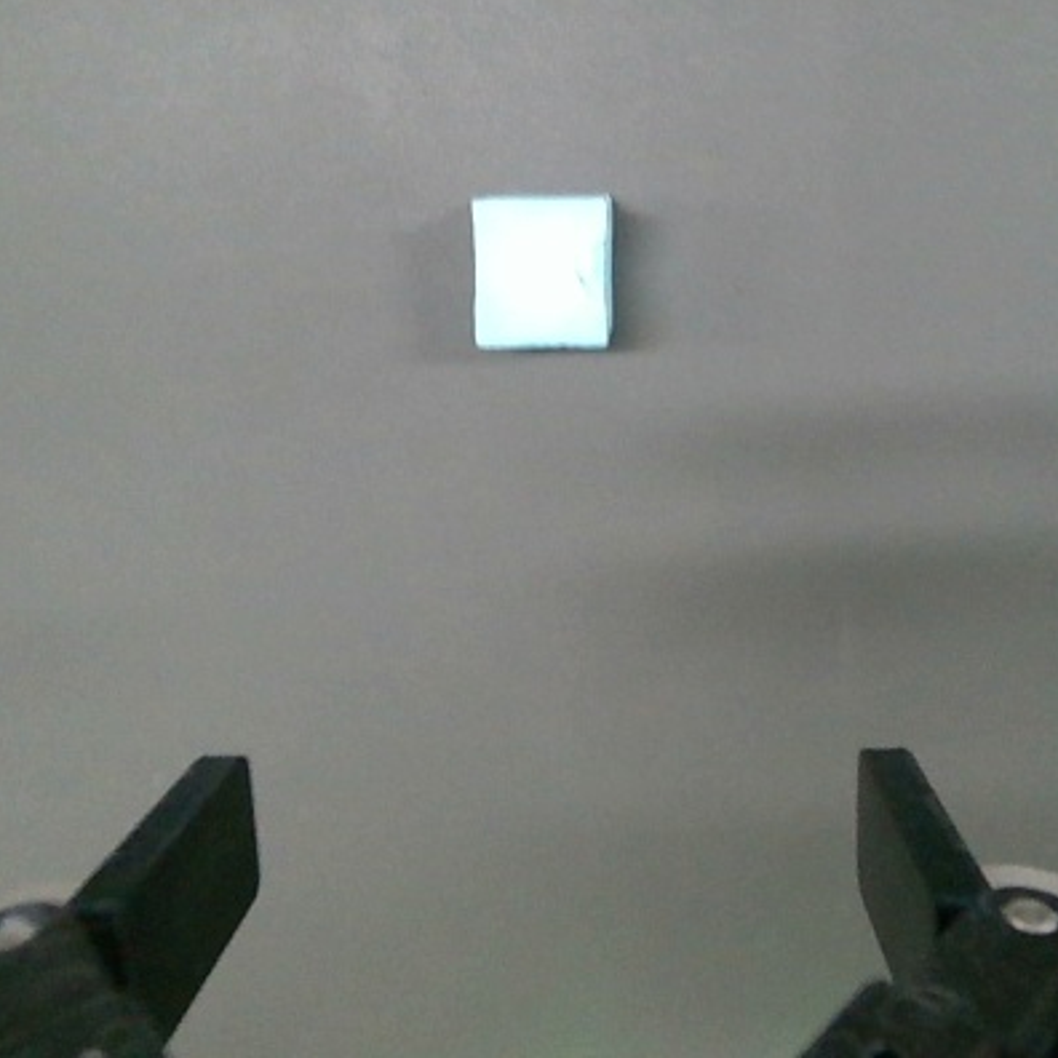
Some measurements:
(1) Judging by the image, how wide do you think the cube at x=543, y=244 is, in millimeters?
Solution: 61 mm
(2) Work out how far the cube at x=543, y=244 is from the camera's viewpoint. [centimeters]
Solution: 46.8 cm
